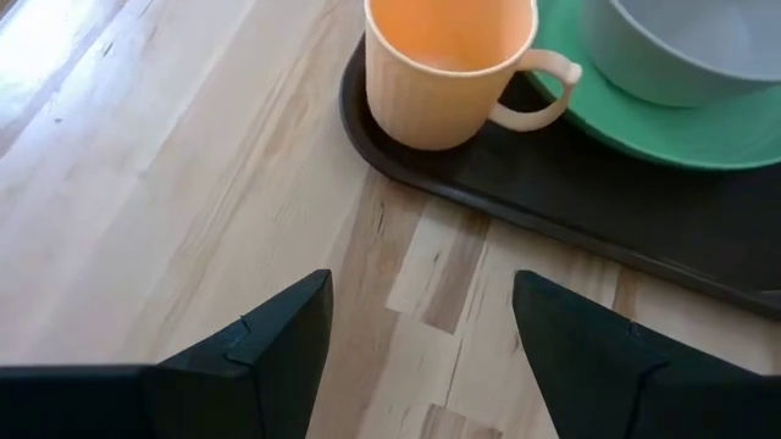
how far is the mug at (448,50) off the gripper centerline, left or right? I need it in centimeters. -> 2.6 cm to the right.
How far must the end effector move forward until its tips are level with the mug at (448,50)? I need it in centimeters. -> About 19.0 cm.
Please report the up or down distance, in the wrist camera image, between the gripper's pointing line and the mug at (448,50). I need it in centimeters. -> 7.4 cm up.
